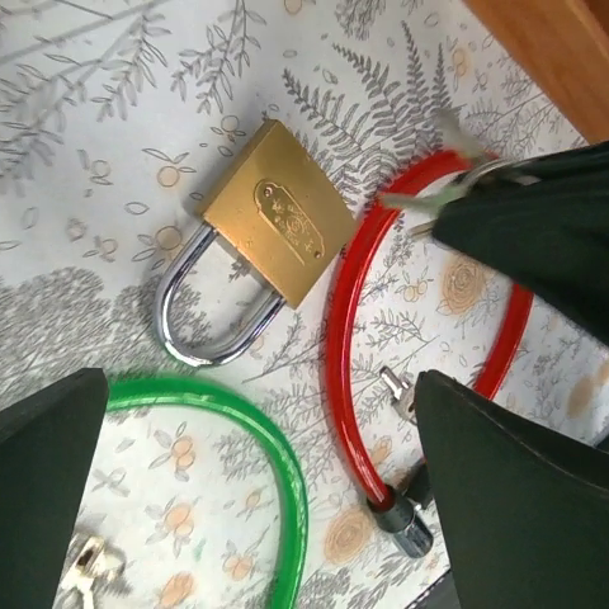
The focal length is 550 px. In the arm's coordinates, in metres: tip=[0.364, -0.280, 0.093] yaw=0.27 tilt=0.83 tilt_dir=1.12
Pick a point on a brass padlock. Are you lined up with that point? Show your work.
Brass padlock: at (274, 208)
Where the gripper would land if it went straight down: (134, 306)
Offset right in the image ~ 0.055 m
Offset up in the image ~ 0.037 m
Image right, in the arm's axes = (cos(yaw), sin(yaw)) = (cos(0.27), sin(0.27)) = (0.964, 0.267)
Image up, in the arm's axes = (-sin(yaw), cos(yaw)) = (-0.267, 0.964)
Move = offset right * image right + offset up * image up = 0.055 * (0.964, 0.267) + 0.037 * (-0.267, 0.964) = (0.043, 0.050) m
Goal = tip + move = (0.364, -0.280) + (0.043, 0.050) = (0.407, -0.230) m
Length of the move = sqrt(0.043**2 + 0.050**2) = 0.066 m
Lined up (within 0.02 m)? 0.066 >= 0.02, so no
